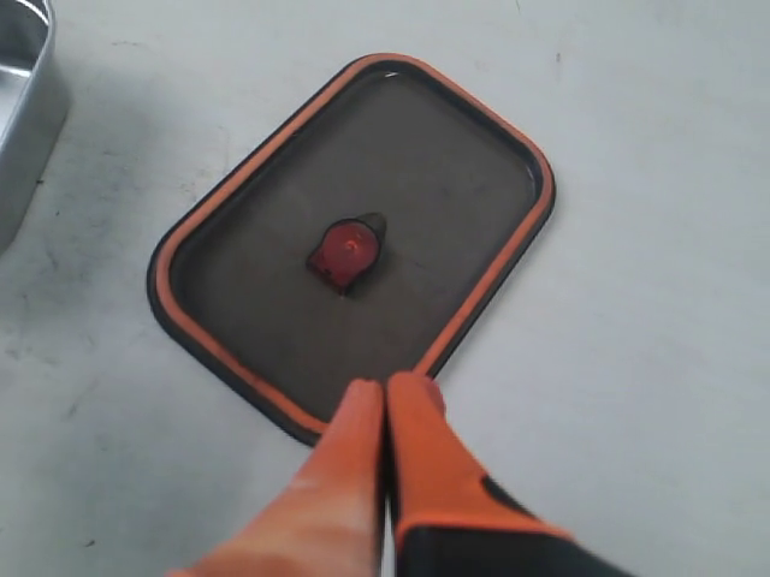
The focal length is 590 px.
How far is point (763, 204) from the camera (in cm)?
40.2
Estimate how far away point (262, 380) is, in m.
0.294
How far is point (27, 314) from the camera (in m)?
0.295
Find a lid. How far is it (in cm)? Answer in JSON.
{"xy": [278, 216], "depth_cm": 33.7}
